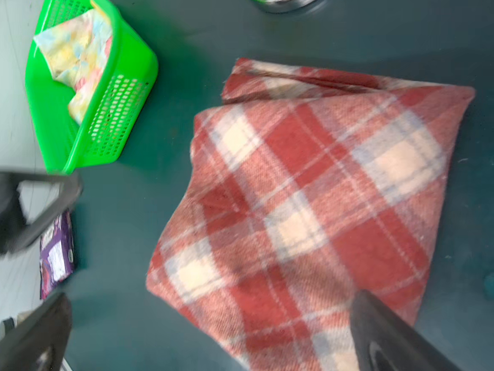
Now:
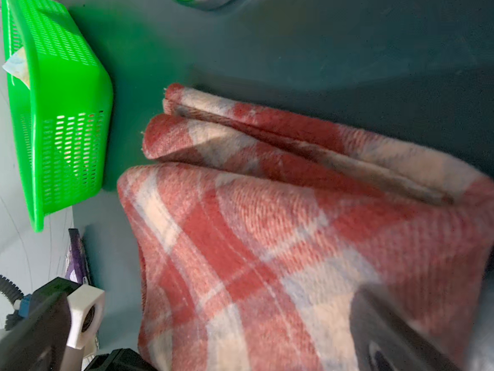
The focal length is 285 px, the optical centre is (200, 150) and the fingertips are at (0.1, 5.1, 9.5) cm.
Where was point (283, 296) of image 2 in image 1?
[350, 163]
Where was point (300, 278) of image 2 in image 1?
[368, 144]
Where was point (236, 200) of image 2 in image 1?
[327, 103]
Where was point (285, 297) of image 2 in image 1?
[352, 163]
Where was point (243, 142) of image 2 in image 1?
[309, 86]
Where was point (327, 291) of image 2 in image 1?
[386, 145]
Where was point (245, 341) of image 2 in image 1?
[312, 210]
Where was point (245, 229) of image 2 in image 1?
[333, 118]
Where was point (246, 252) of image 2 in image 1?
[327, 138]
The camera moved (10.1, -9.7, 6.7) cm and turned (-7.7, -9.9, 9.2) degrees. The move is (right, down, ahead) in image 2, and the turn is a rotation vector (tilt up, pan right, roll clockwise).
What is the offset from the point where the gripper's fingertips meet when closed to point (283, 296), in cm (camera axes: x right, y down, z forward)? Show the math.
In image 1: (350, 163)
Lens distortion: small
With the camera's turn undone = (350, 163) rotated by (7.7, 9.9, -9.2) degrees = (419, 92)
Disparity in y = 92 - 296 = -204 px
Pixels from centre = 92 - 150 = -58 px
Depth = (focal length * move down - pixels from centre * move ahead) / disparity = (285 * (-9.7) - (-58) * 6.7) / (-204) = (-2764.5 - (-388.6)) / (-204) = -2375.9 / (-204) = 11.6 cm
Right of the camera ~ 3.4 cm
Down from the camera ~ 5.5 cm
From the fingertips = (right, down, depth) - fingertips = (3.4, 5.5, 11.6) - (0.1, 5.1, 9.5) = (3.3, 0.4, 2.1) cm
Between the fingers? no
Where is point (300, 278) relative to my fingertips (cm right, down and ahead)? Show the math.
In image 1: (368, 144)
Lens distortion: small
With the camera's turn undone = (368, 144) rotated by (7.7, 9.9, -9.2) degrees = (440, 67)
Disparity in y = 67 - 278 = -211 px
Pixels from centre = 67 - 150 = -83 px
Depth = (focal length * move down - pixels from centre * move ahead) / disparity = (285 * (-9.7) - (-83) * 6.7) / (-211) = (-2764.5 - (-556.1)) / (-211) = -2208.4 / (-211) = 10.5 cm
Right of the camera ~ 3.7 cm
Down from the camera ~ 4.4 cm
From the fingertips = (right, down, depth) - fingertips = (3.7, 4.4, 10.5) - (0.1, 5.1, 9.5) = (3.6, -0.7, 1.0) cm
Between the fingers? maybe
